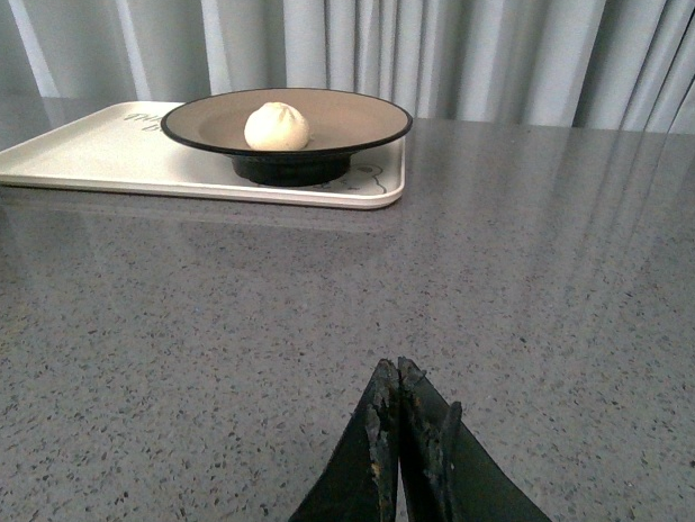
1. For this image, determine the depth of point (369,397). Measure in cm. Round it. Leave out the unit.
8
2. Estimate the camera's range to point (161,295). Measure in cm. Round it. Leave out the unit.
26
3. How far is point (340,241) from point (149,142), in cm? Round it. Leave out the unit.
31
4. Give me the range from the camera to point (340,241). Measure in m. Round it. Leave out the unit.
0.32
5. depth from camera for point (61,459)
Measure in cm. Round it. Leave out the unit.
17
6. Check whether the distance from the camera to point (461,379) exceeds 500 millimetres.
no
